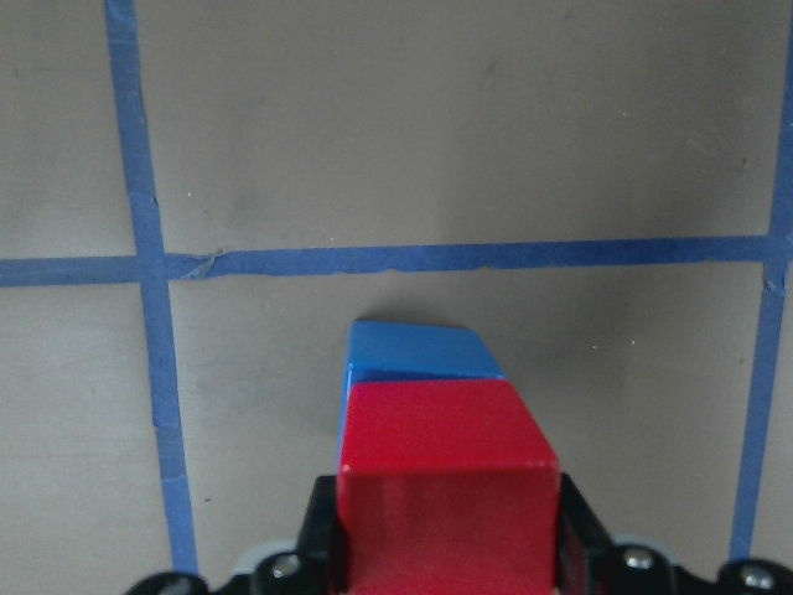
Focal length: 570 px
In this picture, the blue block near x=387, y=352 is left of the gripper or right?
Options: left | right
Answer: left
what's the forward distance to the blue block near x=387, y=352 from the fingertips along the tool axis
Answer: 0.028 metres
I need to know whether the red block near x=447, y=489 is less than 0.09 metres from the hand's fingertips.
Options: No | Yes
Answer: Yes
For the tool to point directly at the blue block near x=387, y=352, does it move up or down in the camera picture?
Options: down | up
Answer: up
